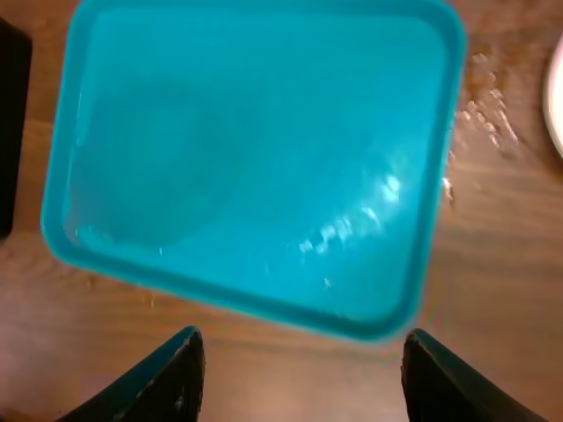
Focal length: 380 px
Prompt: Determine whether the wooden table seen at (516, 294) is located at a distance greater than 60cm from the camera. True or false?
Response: False.

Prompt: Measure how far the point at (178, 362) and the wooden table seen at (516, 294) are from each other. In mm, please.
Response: Around 305mm.

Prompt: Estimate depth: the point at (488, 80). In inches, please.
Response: That's 12.0in.

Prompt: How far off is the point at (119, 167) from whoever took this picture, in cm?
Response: It's 42.0cm away.

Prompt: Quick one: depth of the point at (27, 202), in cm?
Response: 46.7cm.

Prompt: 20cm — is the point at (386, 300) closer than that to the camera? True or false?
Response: False.

